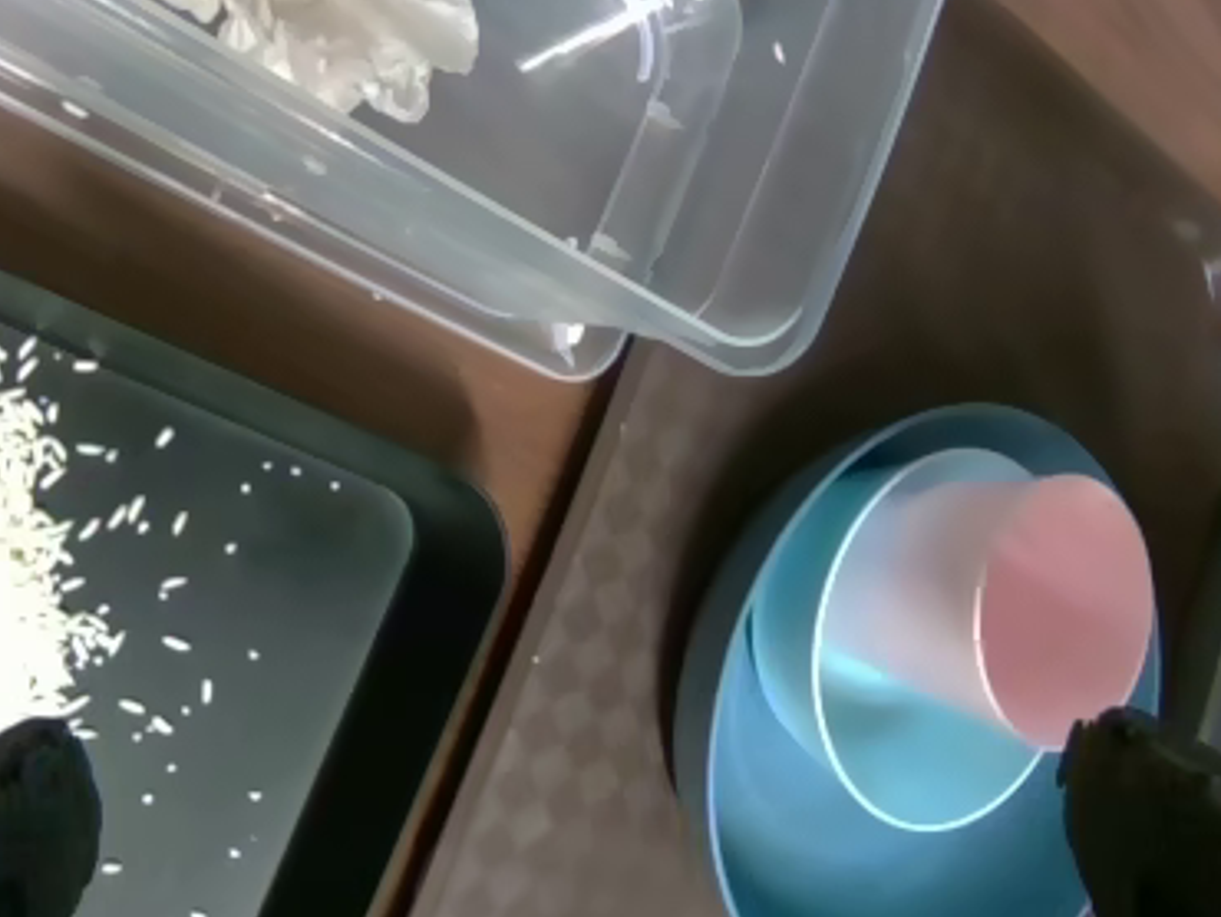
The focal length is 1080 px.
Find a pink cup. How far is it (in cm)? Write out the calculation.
Pixel: (994, 572)
Endpoints: (866, 521), (1148, 651)
Size in the image = √((1148 - 866)² + (651 - 521)²) = 311 px
Real size ≈ 8.9 cm
Distance = focal length · real size / size in the image = 1080 · 8.9 / 311 = 30.9 cm
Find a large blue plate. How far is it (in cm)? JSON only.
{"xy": [862, 898], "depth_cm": 37.6}
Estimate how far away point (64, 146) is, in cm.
25.5
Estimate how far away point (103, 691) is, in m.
0.262
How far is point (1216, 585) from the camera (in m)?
0.451
